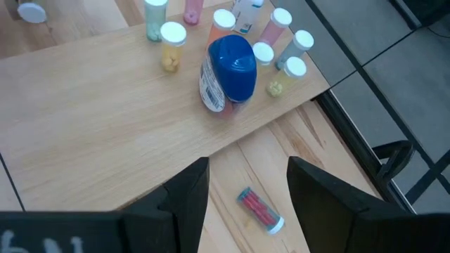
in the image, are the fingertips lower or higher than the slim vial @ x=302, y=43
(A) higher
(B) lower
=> B
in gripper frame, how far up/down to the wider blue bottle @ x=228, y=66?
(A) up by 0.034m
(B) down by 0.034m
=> A
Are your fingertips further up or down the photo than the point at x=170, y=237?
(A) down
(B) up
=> B
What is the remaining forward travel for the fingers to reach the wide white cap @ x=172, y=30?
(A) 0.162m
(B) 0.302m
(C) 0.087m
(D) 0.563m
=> A
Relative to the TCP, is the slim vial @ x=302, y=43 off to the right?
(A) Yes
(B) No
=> A
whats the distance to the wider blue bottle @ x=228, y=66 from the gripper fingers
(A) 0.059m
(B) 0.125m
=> B
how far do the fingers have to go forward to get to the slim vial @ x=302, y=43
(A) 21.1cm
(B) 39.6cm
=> A
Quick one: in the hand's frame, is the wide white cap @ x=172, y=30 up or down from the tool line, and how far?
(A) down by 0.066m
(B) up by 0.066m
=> B
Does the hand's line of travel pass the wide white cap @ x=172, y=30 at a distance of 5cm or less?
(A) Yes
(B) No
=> B
